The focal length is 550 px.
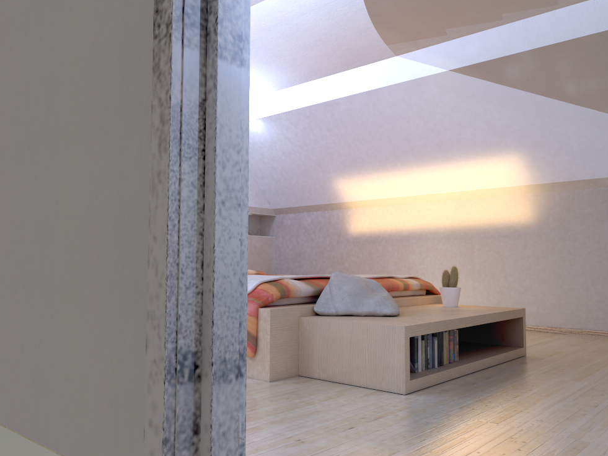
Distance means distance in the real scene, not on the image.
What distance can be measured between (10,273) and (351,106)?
3.89m

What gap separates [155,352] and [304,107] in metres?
4.81

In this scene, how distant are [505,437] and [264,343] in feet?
4.16

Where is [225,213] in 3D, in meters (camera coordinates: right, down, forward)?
(-0.16, -0.03, 1.15)

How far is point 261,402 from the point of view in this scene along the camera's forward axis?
90.9 inches

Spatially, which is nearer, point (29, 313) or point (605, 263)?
point (29, 313)

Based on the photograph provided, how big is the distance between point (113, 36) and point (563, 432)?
196 cm

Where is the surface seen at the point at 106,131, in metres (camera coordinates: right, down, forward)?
(-0.58, -0.28, 1.61)

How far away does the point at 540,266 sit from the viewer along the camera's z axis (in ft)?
16.0

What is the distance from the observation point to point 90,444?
158 cm

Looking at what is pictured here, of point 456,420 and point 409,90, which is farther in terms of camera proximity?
point 409,90

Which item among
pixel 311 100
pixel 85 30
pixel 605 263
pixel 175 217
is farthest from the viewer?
pixel 311 100

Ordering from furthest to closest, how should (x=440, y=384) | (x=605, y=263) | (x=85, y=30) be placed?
(x=605, y=263), (x=440, y=384), (x=85, y=30)

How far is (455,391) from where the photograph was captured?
2.51m

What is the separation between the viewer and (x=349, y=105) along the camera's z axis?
5339mm

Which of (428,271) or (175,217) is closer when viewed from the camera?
(175,217)

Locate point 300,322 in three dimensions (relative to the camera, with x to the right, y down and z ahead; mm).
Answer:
(-19, 496, 2884)

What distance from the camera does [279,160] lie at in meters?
6.38

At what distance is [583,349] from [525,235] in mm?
1379

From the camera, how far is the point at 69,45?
71.2 inches

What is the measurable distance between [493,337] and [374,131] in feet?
8.15

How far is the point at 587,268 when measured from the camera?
4620 mm

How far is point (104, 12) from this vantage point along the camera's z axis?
166 cm
